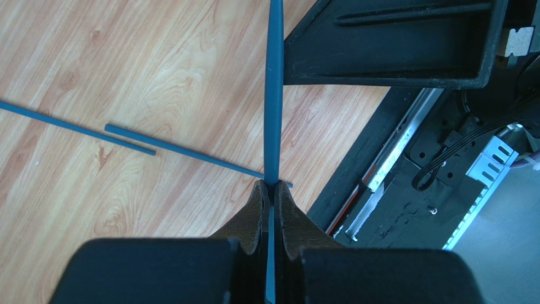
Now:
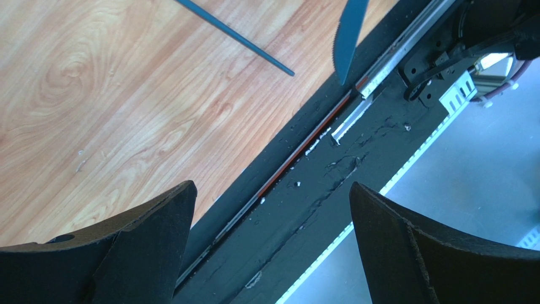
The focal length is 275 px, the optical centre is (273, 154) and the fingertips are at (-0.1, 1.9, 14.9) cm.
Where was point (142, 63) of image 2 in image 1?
[160, 204]
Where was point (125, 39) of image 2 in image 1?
[145, 189]
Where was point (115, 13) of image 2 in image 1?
[135, 172]
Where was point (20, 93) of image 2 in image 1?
[79, 243]
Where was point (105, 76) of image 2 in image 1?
[134, 220]
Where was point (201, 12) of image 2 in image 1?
[199, 156]
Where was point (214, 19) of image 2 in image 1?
[210, 158]
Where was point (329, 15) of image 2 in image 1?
[316, 125]
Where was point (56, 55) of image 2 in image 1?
[99, 212]
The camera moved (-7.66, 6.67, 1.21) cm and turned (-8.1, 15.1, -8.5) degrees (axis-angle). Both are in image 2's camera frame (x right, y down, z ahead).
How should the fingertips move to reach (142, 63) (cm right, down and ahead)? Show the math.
Same point in image 1: (160, 204)
Lens distortion: small
With the camera's turn undone = (160, 204) rotated by (8.1, -15.1, 8.5) degrees = (60, 144)
Parallax in x = 60 - 142 = -82 px
Pixels from centre = 60 - 273 = -213 px
Depth = (focal length * move right - pixels from centre * move ahead) / parallax = (275 * (-7.66) - (-213) * 1.21) / (-82) = (-2106.5 - (-257.73)) / (-82) = -1848.77 / (-82) = 22.5 cm
Right of the camera: about -10.9 cm
Down from the camera: about -7.6 cm
Offset = (right, down, depth) - fingertips = (-10.9, -7.6, 22.5) - (-0.1, 1.9, 14.9) = (-10.8, -9.5, 7.6) cm
Between the fingers? no
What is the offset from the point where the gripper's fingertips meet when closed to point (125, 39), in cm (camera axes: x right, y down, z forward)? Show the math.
Same point in image 1: (145, 189)
Lens distortion: small
With the camera's turn undone = (145, 189) rotated by (8.1, -15.1, 8.5) degrees = (41, 124)
Parallax in y = 124 - 39 = 85 px
Pixels from centre = 124 - 154 = -30 px
Depth = (focal length * move down - pixels from centre * move ahead) / parallax = (275 * 6.67 - (-30) * 1.21) / 85 = (1834.25 - (-36.3)) / 85 = 1870.55 / 85 = 22.0 cm
Right of the camera: about -12.0 cm
Down from the camera: about -9.4 cm
Offset = (right, down, depth) - fingertips = (-12.0, -9.4, 22.0) - (-0.1, 1.9, 14.9) = (-11.9, -11.3, 7.1) cm
Between the fingers? no
